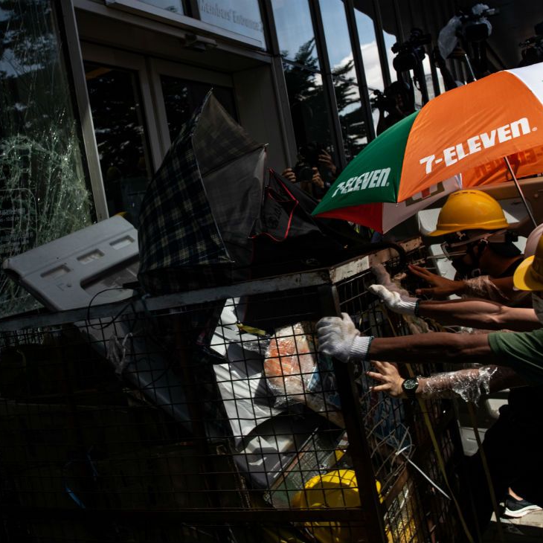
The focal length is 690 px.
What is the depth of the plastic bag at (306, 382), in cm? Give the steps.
Edges: (307, 322), (329, 421)
True span ~ 33.8 cm
Span in the image = sqrt((329 - 307)**2 + (421 - 322)**2) = 101 px
Distance from the camera = focal length * true span / span in the image = 690 * 33.8 / 101 = 230.9 cm
